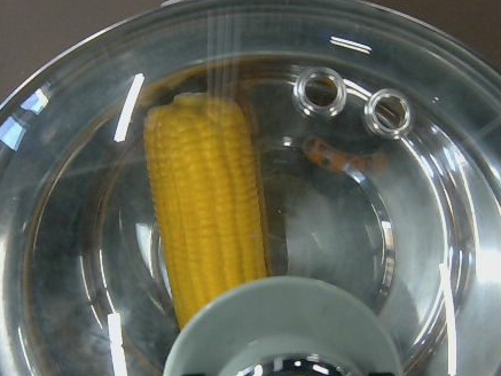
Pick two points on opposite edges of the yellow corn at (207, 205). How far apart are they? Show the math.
True size ≈ 4.9 cm
Opposite edges: (156, 215), (259, 195)
Size in pixels = √((259 − 156)² + (215 − 195)²) = 105 px
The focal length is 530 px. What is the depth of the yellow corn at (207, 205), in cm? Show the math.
Depth = focal length × true size ÷ size in pixels = 530 × 4.9 ÷ 105 = 24.7 cm
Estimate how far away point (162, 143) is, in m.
0.225
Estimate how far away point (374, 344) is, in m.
0.155
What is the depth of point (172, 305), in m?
0.259
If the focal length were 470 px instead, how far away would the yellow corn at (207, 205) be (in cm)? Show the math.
Depth = focal length × true size ÷ size in pixels = 470 × 4.9 ÷ 105 = 21.9 cm
